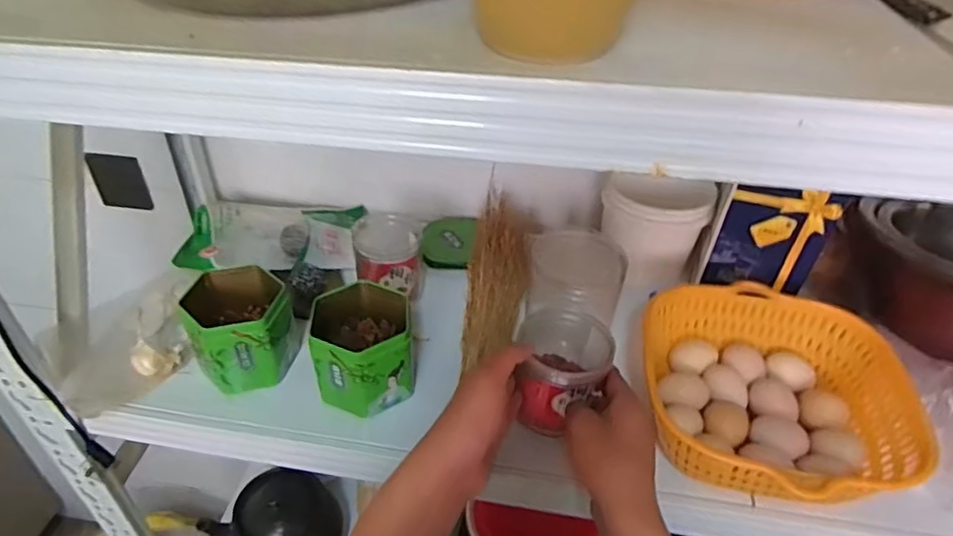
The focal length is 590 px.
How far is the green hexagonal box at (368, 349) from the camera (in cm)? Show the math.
Edge pixels: (361, 281), (361, 417)
True size: about 13.8 cm
Size in pixels = 417 - 281 = 136 px
Distance from the camera = focal length * true size / size in pixels = 590 * 13.8 / 136 = 59.9 cm
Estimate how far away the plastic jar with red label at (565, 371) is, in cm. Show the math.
Edge pixels: (555, 307), (555, 437)
True size: about 11.9 cm
Size in pixels = 437 - 307 = 130 px
Distance from the camera = focal length * true size / size in pixels = 590 * 11.9 / 130 = 54.0 cm
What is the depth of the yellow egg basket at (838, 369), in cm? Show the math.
Edge pixels: (647, 396), (920, 396)
True size: about 25.0 cm
Size in pixels = 920 - 647 = 273 px
Distance from the camera = focal length * true size / size in pixels = 590 * 25.0 / 273 = 54.0 cm
